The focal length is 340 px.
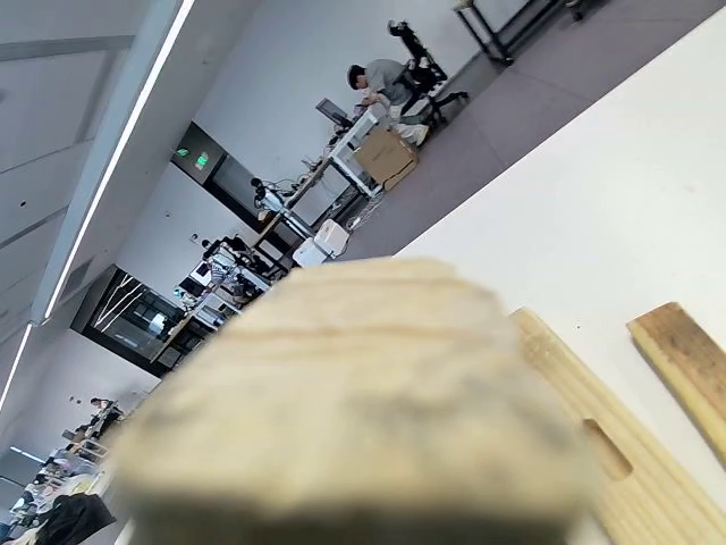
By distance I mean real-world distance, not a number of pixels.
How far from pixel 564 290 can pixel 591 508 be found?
150 millimetres

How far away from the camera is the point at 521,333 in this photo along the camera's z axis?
0.221 m

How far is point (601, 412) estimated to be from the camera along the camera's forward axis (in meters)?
0.166

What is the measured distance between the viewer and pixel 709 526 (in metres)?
0.122

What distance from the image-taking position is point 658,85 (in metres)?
0.287

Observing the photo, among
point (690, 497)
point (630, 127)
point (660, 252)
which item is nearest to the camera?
point (690, 497)

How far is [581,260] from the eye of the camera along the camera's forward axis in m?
0.246

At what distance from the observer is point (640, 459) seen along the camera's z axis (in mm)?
147

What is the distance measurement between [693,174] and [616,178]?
53 mm

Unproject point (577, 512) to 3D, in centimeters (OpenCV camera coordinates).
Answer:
(7.5, 7.4, 11.9)

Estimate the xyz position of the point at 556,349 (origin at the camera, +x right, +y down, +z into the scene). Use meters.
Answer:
(0.112, 0.029, 0.197)

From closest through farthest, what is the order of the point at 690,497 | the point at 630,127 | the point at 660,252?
the point at 690,497, the point at 660,252, the point at 630,127

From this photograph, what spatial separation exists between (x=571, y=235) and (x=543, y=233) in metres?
0.026

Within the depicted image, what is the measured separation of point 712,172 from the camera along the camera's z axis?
20.8 centimetres

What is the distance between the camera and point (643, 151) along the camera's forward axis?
0.260 m

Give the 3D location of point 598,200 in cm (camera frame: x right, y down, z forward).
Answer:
(18.5, -7.5, 26.7)

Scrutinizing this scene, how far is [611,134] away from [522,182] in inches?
3.20

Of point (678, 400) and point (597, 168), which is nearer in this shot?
point (678, 400)

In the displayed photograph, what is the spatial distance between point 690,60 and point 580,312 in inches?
9.65

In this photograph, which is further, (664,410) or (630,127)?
(630,127)

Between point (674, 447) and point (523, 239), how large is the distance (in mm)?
198

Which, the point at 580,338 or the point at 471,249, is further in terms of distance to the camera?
the point at 471,249

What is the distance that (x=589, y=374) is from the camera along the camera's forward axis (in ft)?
0.588
